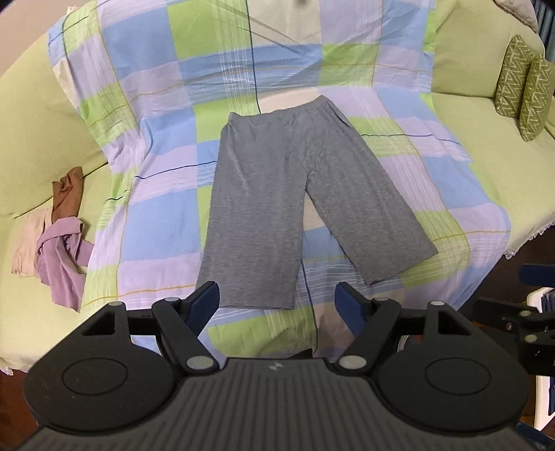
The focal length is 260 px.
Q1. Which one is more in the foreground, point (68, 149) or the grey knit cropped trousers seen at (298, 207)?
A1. The grey knit cropped trousers seen at (298, 207).

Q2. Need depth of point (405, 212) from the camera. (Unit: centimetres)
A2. 45.4 centimetres.

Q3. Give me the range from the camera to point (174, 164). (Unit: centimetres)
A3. 55.5 centimetres.

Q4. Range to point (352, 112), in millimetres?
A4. 597 millimetres.

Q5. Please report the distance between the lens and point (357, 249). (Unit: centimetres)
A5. 42.6 centimetres.

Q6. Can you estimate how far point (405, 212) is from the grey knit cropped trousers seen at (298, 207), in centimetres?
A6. 20.8 centimetres.

